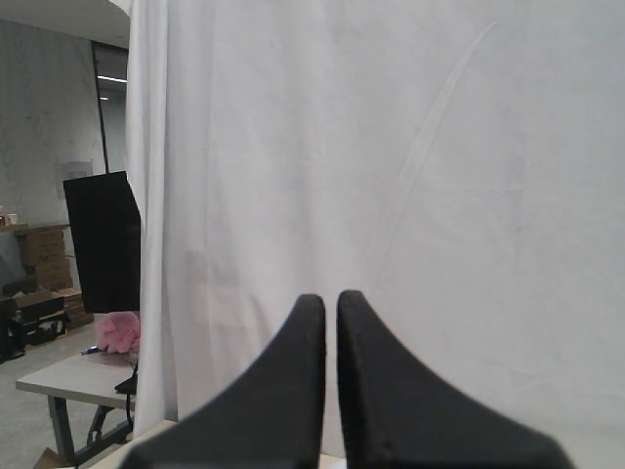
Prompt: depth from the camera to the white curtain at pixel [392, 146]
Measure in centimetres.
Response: about 72.4 cm

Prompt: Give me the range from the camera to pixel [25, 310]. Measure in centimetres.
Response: about 311.1 cm

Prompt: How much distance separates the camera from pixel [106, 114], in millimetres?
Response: about 4528 mm

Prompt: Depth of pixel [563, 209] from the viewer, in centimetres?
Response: about 63.7 cm

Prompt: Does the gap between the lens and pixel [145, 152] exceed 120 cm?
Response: no

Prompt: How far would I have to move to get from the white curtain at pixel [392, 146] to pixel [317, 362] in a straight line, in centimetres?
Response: about 66.4 cm

